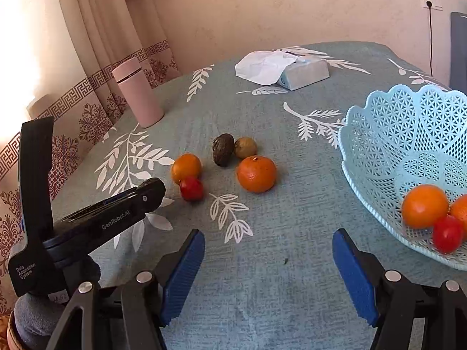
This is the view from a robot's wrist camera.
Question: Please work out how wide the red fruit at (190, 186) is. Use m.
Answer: 0.025 m

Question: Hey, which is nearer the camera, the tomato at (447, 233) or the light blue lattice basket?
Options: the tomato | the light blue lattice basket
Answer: the tomato

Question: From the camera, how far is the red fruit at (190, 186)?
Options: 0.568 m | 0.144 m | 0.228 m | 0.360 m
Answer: 0.228 m

